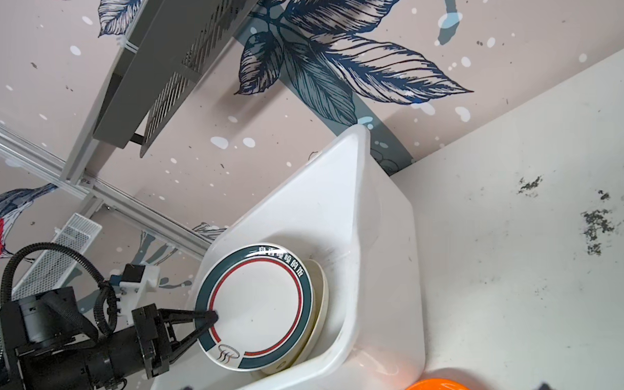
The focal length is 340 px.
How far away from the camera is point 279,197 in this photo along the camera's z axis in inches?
22.66

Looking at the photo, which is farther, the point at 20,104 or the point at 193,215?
the point at 193,215

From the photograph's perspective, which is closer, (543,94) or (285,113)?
(543,94)

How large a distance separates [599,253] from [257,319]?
0.448 metres

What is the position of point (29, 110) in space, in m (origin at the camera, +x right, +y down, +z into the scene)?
(-0.532, -0.150, 0.765)

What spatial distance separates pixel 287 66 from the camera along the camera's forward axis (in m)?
0.551

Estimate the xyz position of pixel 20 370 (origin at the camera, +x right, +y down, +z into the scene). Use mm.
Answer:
(-311, 180, 421)

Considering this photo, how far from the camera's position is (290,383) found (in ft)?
0.989

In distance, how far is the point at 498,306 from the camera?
329 millimetres

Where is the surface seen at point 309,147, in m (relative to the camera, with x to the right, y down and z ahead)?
(0.001, -0.082, 0.656)

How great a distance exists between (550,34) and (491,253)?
10.74 inches

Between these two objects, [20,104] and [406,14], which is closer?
[406,14]

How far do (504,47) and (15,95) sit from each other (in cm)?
85.9

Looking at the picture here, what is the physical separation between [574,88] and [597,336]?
29.4cm

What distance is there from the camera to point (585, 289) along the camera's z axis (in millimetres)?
272

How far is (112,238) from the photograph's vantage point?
0.888m

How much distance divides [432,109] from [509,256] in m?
0.261

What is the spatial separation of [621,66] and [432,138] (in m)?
0.262

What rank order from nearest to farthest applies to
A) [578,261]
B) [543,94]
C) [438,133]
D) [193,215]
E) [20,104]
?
[578,261]
[543,94]
[438,133]
[20,104]
[193,215]

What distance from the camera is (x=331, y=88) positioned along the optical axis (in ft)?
1.820

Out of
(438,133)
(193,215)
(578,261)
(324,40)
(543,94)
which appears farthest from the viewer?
(193,215)

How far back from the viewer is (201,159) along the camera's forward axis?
761 millimetres

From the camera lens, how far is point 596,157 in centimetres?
32.5
